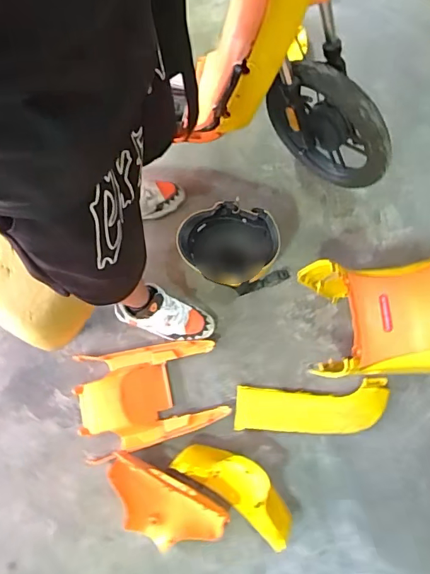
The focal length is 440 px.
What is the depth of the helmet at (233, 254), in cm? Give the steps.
Opposite edges: (181, 257), (277, 226)
Real size ≈ 27.1 cm
Size in the image = √((277 − 181)² + (257 − 226)²) = 101 px
Depth = focal length × real size ÷ size in the image = 440 × 27.1 ÷ 101 = 118.1 cm
